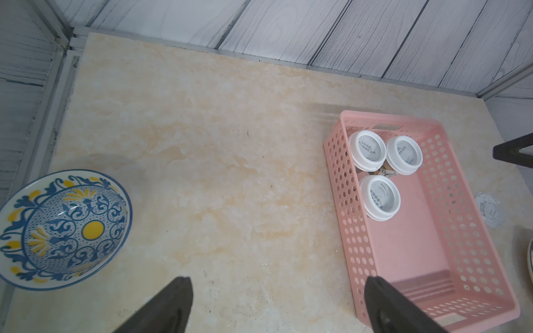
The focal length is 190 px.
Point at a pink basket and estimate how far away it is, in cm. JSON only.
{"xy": [430, 250], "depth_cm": 37.4}
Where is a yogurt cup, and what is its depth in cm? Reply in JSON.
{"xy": [380, 193], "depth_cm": 30.4}
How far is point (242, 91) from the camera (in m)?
0.388
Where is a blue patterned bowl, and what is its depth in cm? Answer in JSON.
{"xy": [65, 220], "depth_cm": 23.5}
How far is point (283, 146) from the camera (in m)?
0.369
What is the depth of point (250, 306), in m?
0.267
